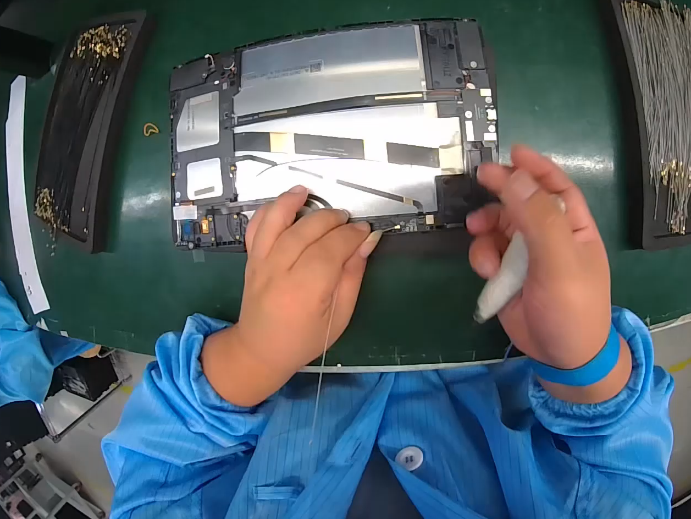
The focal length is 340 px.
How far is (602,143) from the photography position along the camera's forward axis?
206 mm

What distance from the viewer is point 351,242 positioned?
0.643 ft

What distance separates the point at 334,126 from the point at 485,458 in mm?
245

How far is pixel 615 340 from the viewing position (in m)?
0.138

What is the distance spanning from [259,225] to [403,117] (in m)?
0.115

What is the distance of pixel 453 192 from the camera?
8.20 inches

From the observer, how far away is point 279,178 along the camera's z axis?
224 millimetres

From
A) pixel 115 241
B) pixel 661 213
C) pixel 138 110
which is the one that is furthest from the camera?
pixel 115 241

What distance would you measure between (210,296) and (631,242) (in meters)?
0.372

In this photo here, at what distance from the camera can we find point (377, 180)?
0.215 meters

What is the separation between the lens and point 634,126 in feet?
0.601

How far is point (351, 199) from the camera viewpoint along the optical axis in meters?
0.221

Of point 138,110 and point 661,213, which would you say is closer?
point 661,213

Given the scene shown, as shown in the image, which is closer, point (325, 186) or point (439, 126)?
point (439, 126)

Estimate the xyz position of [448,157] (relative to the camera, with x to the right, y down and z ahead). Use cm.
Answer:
(6.6, -6.6, 20.5)

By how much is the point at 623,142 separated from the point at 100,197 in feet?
1.576

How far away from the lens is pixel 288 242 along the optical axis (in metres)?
0.193

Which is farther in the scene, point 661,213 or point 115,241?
point 115,241

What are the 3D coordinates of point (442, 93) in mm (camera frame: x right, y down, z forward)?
(62, -107, 194)

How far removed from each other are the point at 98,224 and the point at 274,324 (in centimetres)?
22.9

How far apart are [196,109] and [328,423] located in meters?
0.248

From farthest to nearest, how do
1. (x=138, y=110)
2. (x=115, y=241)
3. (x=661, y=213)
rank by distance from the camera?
(x=115, y=241), (x=138, y=110), (x=661, y=213)

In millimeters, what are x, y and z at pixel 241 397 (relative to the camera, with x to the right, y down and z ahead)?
(-74, 97, 216)
